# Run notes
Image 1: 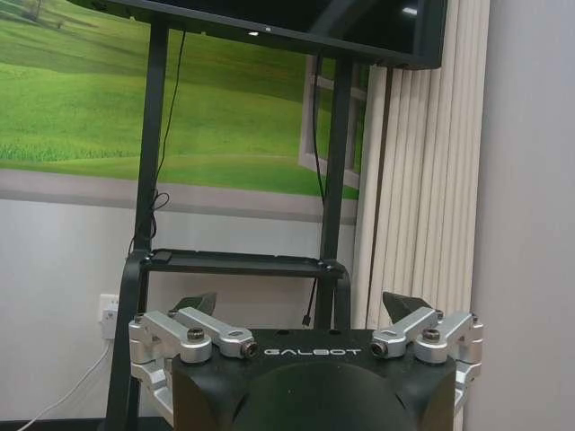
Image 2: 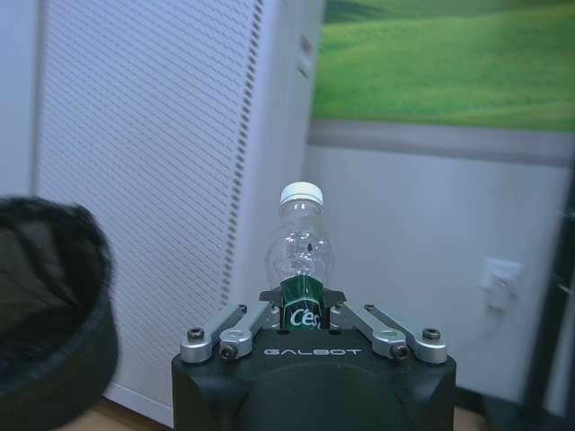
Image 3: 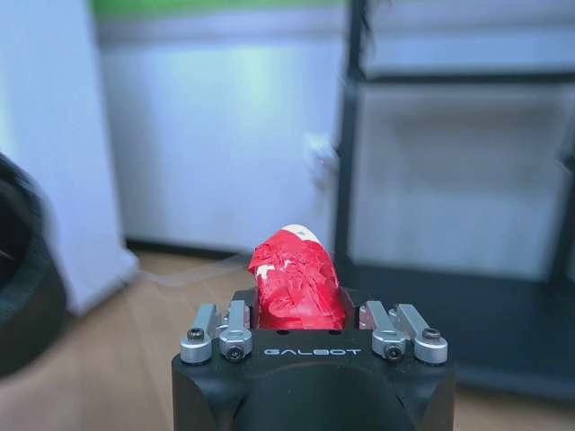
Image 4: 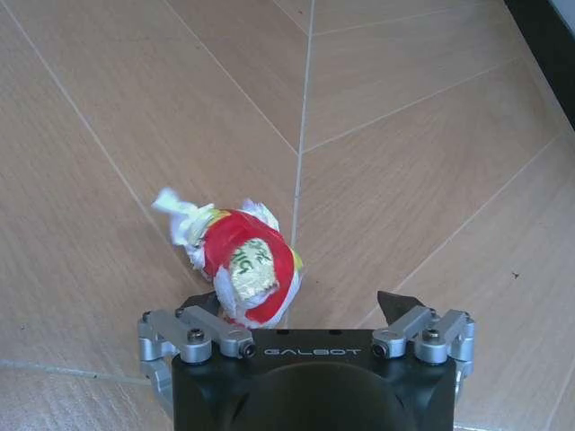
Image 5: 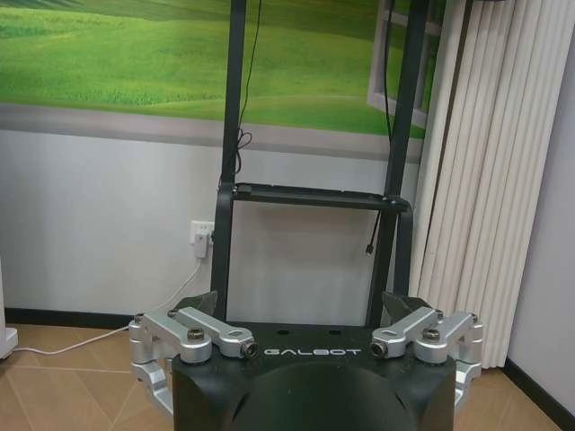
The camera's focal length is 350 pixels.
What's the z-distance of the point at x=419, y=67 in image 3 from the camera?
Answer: 87.4 centimetres
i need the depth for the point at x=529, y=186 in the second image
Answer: 89.2 centimetres
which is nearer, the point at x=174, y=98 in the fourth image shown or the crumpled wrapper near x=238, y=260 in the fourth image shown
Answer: the crumpled wrapper near x=238, y=260 in the fourth image shown
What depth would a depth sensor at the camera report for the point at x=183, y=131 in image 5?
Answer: 115.2 centimetres
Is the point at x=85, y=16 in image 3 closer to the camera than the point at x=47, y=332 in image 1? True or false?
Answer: true
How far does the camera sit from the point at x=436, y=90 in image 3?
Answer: 87.1 centimetres
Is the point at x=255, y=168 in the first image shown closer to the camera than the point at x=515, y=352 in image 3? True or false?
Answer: false
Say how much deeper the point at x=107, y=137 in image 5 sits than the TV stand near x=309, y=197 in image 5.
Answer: 21.8 centimetres
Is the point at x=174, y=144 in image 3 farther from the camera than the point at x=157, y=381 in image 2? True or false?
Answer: true
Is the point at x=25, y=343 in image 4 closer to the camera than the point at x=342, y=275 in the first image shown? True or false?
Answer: true
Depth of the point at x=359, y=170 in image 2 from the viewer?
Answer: 105.5 centimetres
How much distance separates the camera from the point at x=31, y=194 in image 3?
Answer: 36.5 centimetres
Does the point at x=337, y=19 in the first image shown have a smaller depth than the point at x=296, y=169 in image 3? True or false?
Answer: true
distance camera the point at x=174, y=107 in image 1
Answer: 104.2 centimetres
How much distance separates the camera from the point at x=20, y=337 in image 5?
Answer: 118.5 centimetres
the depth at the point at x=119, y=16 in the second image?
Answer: 68.2 centimetres
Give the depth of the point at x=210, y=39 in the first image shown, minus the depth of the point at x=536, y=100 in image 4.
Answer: 49.8 centimetres
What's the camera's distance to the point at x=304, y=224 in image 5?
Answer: 123.7 centimetres
